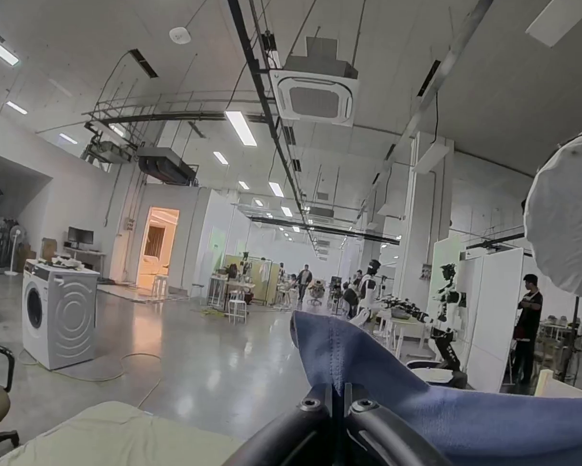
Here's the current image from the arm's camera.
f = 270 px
real distance the spot at <193, 192> to the spot at <374, 56>: 18 ft.
distance between the spot at <128, 417> and the spot at <338, 227>: 25 ft.
measured depth of the spot at <262, 408>: 7 ft.
